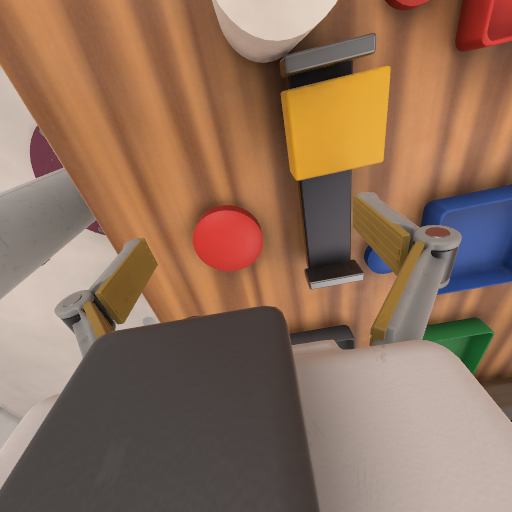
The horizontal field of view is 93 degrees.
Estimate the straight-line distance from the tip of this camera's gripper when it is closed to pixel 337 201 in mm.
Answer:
99

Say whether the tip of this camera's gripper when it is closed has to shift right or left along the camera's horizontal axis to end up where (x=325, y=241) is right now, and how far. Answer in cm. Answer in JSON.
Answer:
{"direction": "right", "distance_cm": 7.5}

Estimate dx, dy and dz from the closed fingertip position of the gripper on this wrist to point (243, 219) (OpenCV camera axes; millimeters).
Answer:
(-7, -18, 61)

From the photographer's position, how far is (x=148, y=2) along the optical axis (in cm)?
16.3

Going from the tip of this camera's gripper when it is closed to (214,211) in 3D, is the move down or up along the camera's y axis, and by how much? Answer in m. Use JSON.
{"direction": "up", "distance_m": 0.026}

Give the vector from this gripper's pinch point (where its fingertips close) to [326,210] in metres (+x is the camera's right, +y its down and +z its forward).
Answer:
(0.070, -0.025, 0.054)

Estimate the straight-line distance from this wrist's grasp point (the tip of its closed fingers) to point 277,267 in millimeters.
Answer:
123

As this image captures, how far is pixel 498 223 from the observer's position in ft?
0.87

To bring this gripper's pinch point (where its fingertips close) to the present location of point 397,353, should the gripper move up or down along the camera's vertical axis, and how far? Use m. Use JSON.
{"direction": "down", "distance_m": 0.036}

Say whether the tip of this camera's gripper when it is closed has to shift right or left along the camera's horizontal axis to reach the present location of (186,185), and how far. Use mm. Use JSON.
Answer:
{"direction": "left", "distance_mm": 60}

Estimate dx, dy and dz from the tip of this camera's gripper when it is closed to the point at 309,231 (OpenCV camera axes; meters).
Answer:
(0.057, -0.007, 0.065)

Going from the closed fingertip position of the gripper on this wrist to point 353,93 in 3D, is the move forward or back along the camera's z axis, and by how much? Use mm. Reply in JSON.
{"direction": "back", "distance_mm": 26}

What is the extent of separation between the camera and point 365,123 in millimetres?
155

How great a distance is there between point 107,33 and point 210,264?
19.5 cm

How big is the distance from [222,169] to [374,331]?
7.57 inches

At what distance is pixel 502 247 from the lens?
0.927 ft

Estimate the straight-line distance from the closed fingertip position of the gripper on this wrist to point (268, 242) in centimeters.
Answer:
9.8

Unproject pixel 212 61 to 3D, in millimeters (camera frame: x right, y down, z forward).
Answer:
(-32, -145, 181)

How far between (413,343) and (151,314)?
1486mm

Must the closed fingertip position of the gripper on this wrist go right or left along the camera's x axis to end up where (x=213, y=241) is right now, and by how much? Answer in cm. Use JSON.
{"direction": "left", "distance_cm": 3.6}
